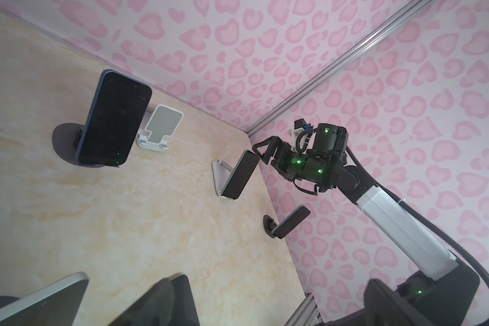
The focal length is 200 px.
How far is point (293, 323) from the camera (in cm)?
62.0
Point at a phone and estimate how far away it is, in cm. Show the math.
Pixel: (121, 100)
Edge pixels: (99, 164), (128, 77)
Size in pixels = √((128 − 99)² + (164 − 77)²) = 92 px
Actual size ≈ 14.4 cm
Depth = focal length × actual size / size in pixels = 200 × 14.4 / 92 = 31.3 cm
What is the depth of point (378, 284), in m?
0.087
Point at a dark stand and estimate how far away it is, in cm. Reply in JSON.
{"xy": [66, 135], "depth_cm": 34.0}
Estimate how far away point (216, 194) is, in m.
0.591
